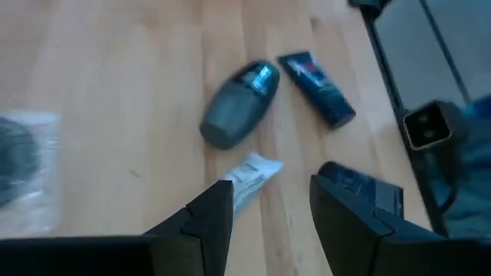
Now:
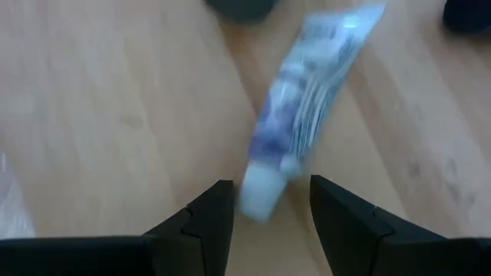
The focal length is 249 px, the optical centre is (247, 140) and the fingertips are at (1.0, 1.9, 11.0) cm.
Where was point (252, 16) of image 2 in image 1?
[220, 148]
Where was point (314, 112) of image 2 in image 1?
[235, 203]
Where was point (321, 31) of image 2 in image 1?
[250, 166]
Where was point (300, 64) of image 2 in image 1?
[234, 178]
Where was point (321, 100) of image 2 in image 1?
[241, 197]
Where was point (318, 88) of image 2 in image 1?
[242, 191]
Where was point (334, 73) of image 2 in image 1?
[251, 187]
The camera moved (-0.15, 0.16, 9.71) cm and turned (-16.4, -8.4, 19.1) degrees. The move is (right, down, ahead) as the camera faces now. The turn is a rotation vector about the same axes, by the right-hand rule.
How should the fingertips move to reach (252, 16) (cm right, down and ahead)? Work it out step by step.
Match in image 1: (220, 148)
Lens distortion: small
Without the rotation = (220, 148) rotated by (16.4, 8.4, -19.1) degrees = (248, 79)
Disparity in y = 79 − 16 = 63 px
Pixels from centre = 79 − 140 = -61 px
Depth = (focal length × move down − pixels from centre × move ahead) ÷ disparity = (249 × 0.16 − (-61) × 9.71) ÷ 63 = (39.84 − (-592.31)) ÷ 63 = 632.15 ÷ 63 = 10.0 cm
Right of the camera = (x − centre x) × depth ÷ focal length = (252 − 247) × 10.0 ÷ 249 = 0.2 cm
Down from the camera = (y − centre y) × depth ÷ focal length = (16 − 140) × 10.0 ÷ 249 = -5.0 cm
Offset = (right, down, depth) − fingertips = (0.2, -5.0, 10.0) − (1.0, 1.9, 11.0) = (-0.8, -6.9, -1.0) cm
Between the fingers? no
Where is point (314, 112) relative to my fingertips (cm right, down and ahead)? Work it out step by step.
Match in image 1: (235, 203)
Lens distortion: small
Without the rotation = (235, 203) rotated by (16.4, 8.4, -19.1) degrees = (280, 126)
Disparity in x = 280 − 314 = -34 px
Pixels from centre = 280 − 247 = 33 px
Depth = (focal length × move right − pixels from centre × move ahead) ÷ disparity = (249 × (-0.15) − 33 × 9.71) ÷ (-34) = (-37.35 − 320.43) ÷ (-34) = -357.78 ÷ (-34) = 10.5 cm
Right of the camera = (x − centre x) × depth ÷ focal length = (314 − 247) × 10.5 ÷ 249 = 2.8 cm
Down from the camera = (y − centre y) × depth ÷ focal length = (112 − 140) × 10.5 ÷ 249 = -1.2 cm
Offset = (right, down, depth) − fingertips = (2.8, -1.2, 10.5) − (1.0, 1.9, 11.0) = (1.8, -3.1, -0.5) cm
Between the fingers? no
